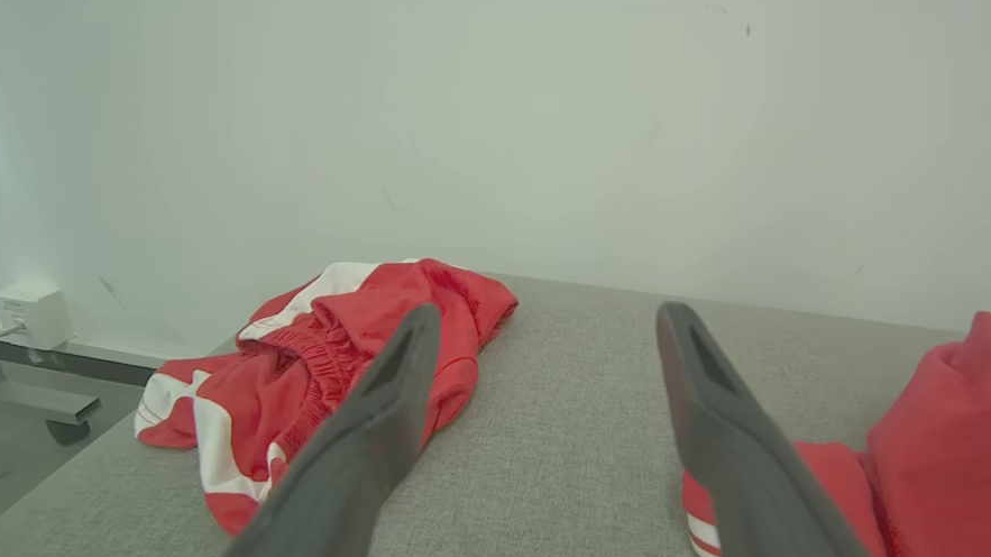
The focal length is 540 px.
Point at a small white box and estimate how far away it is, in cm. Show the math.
Position in the image: (31, 316)
Opposite edges: (23, 283), (46, 349)
Size in the image = sqrt((46 - 23)**2 + (349 - 283)**2) = 70 px
True size ~ 10.5 cm
Depth = focal length * true size / size in the image = 540 * 10.5 / 70 = 81.0 cm
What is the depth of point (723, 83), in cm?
57.5
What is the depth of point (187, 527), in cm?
25.2
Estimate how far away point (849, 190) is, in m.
0.60
